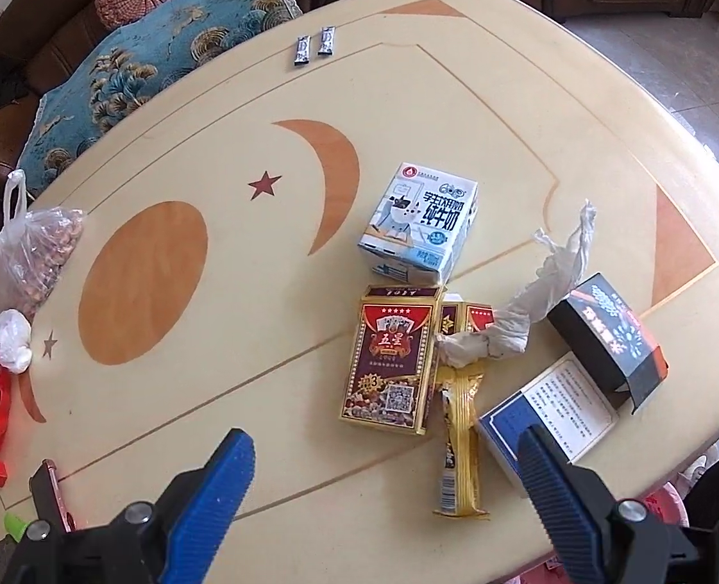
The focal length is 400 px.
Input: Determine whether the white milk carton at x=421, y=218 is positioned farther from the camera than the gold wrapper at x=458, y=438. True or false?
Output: True
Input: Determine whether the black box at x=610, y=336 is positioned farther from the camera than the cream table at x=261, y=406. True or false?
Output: False
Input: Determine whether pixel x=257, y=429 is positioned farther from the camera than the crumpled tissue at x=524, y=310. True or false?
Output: True
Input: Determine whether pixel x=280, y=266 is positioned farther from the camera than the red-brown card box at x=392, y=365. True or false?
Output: True
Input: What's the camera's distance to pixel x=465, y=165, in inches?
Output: 13.5 in
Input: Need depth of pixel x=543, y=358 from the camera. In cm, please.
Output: 26.0 cm
